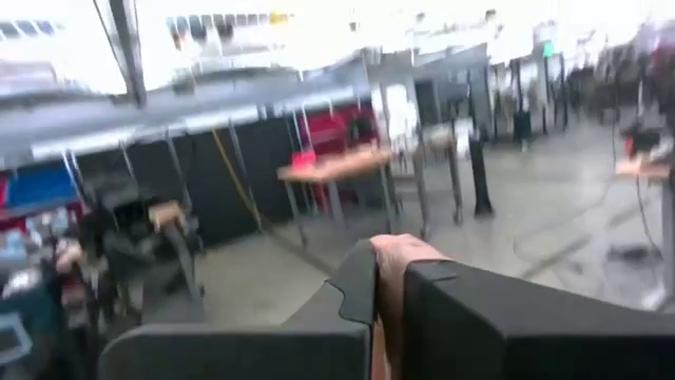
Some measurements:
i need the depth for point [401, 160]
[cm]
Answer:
Point [401, 160] sits about 386.7 cm away.
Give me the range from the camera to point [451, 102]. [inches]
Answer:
It's about 191.0 in away.
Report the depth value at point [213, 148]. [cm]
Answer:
That's 478.2 cm.
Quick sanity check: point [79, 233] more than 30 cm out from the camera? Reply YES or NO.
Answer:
YES
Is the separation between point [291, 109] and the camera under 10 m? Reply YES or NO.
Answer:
YES
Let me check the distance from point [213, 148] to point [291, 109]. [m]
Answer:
That's roughly 1.332 m.
